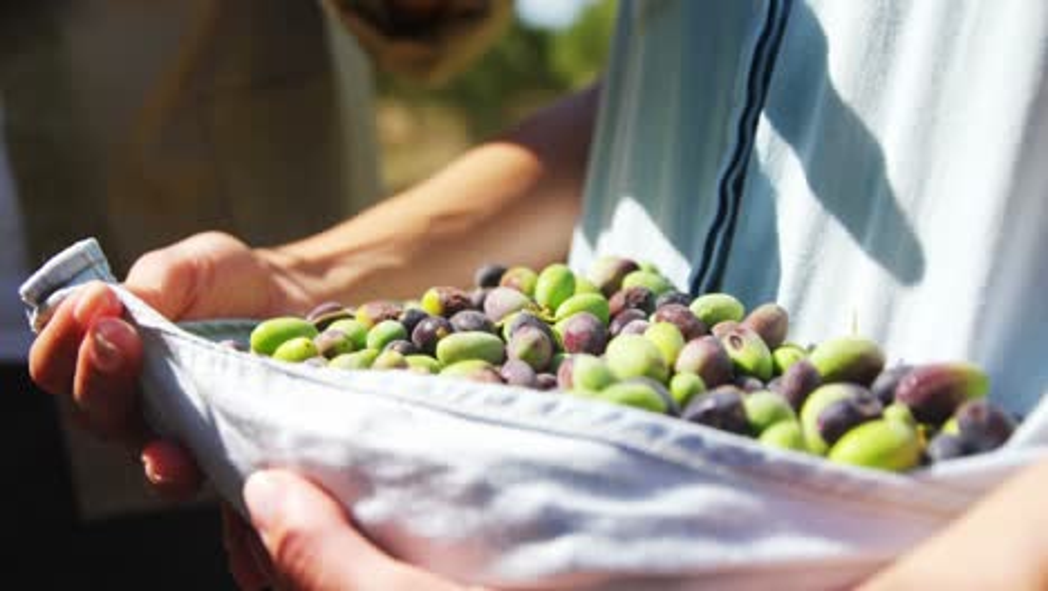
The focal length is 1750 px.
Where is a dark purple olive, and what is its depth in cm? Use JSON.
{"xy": [941, 390], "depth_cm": 46.2}
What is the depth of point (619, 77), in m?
0.648
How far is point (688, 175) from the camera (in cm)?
61.0
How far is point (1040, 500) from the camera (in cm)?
41.8
